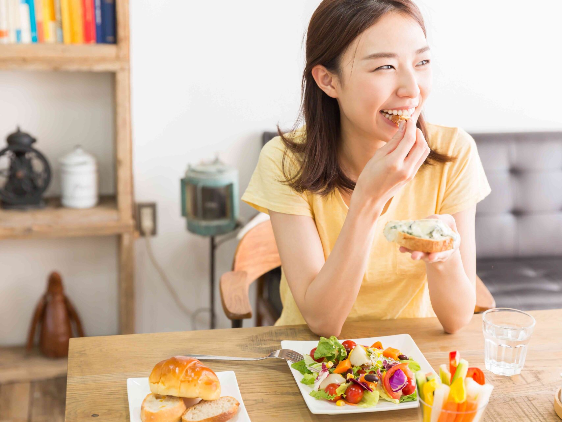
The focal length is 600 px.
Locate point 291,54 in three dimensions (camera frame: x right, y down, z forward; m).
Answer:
(0.04, -0.69, 2.64)

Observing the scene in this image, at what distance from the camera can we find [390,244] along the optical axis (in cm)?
142

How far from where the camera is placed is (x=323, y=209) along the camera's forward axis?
1.44 m

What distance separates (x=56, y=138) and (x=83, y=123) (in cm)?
13

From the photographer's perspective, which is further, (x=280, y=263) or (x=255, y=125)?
(x=255, y=125)

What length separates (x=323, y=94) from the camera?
1.49 meters

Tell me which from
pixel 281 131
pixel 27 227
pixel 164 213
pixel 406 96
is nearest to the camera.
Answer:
pixel 406 96

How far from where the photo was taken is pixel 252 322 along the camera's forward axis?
2846 millimetres

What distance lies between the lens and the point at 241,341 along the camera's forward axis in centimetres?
119

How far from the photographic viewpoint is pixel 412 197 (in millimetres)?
1442

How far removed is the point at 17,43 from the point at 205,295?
1.33 m

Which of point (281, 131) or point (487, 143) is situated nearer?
point (281, 131)

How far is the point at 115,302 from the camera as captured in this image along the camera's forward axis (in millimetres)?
2796

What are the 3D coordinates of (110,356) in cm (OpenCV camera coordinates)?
(-32, 27, 113)

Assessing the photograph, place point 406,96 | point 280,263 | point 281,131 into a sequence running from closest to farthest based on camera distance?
1. point 406,96
2. point 281,131
3. point 280,263

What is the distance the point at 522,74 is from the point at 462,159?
1.68m

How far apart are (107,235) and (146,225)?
0.61 ft

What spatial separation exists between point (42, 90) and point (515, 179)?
211cm

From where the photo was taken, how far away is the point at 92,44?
2.30 m

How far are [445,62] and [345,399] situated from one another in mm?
2172

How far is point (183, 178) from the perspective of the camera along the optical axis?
251cm

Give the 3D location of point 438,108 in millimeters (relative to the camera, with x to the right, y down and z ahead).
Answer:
(746, -485, 2833)

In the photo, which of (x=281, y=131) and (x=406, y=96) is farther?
(x=281, y=131)
